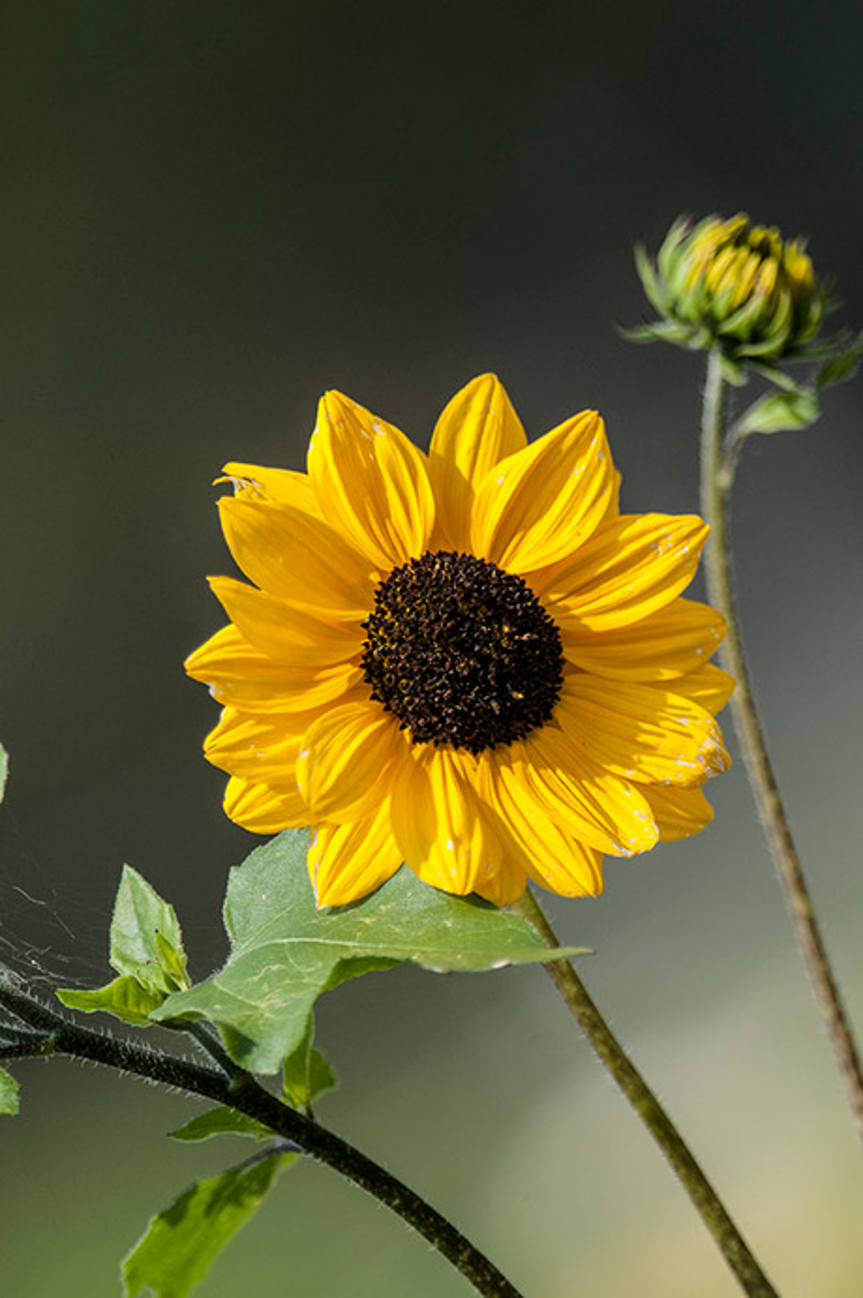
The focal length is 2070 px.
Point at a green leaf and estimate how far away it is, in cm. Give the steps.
Position in the image: (333, 950)
Opposite edges: (152, 1017), (584, 950)
Size in the image = sqrt((584 - 152)**2 + (1017 - 950)**2) = 437 px
Physical size ~ 5.7 cm
Distance from the camera = focal length * physical size / size in the image = 2070 * 5.7 / 437 = 27.0 cm
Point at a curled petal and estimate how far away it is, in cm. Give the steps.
Position in the image: (265, 678)
Opposite edges: (186, 663), (349, 693)
Size in the image = sqrt((349 - 186)**2 + (693 - 663)**2) = 166 px
Physical size ~ 2.3 cm
Distance from the camera = focal length * physical size / size in the image = 2070 * 2.3 / 166 = 28.7 cm
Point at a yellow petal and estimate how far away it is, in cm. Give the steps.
Position in the image: (370, 482)
Opposite edges: (325, 396), (409, 558)
Size in the image = sqrt((409 - 325)**2 + (558 - 396)**2) = 182 px
Physical size ~ 2.6 cm
Distance from the camera = focal length * physical size / size in the image = 2070 * 2.6 / 182 = 29.6 cm
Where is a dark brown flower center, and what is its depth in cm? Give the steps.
Position in the image: (462, 651)
Opposite edges: (381, 582), (545, 723)
Size in the image = sqrt((545 - 381)**2 + (723 - 582)**2) = 216 px
Physical size ~ 3.1 cm
Distance from the camera = focal length * physical size / size in the image = 2070 * 3.1 / 216 = 29.7 cm
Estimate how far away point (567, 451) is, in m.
0.301
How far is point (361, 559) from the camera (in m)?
0.297
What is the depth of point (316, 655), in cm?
29.2
